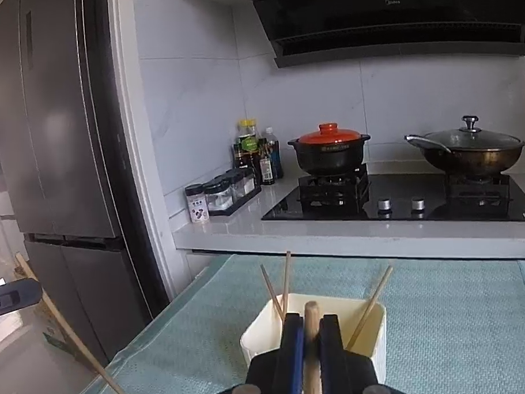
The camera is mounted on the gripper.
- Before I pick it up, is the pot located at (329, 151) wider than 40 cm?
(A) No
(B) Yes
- A
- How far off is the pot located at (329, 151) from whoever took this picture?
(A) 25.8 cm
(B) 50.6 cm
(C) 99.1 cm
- C
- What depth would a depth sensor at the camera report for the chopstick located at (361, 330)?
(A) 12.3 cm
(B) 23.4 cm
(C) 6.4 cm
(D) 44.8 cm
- D
